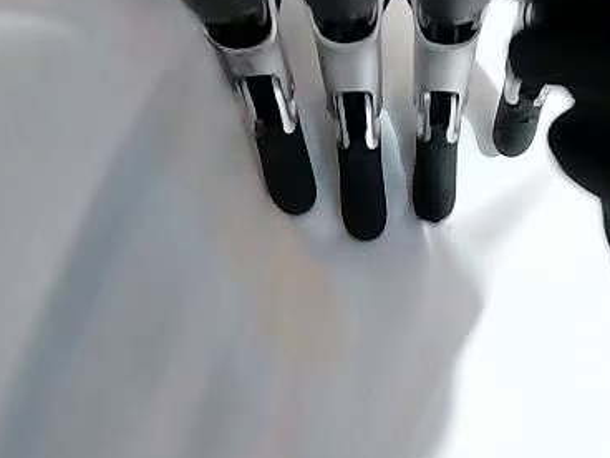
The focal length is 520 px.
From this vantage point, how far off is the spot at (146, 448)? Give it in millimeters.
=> roughly 169 mm
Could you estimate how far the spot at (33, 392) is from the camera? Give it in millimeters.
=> roughly 170 mm
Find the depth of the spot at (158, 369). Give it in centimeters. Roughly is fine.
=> roughly 18 cm
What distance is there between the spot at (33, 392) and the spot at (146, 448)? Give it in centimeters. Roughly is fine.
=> roughly 4 cm
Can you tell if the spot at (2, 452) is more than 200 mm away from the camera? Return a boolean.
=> false
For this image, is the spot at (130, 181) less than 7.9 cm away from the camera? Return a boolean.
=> false
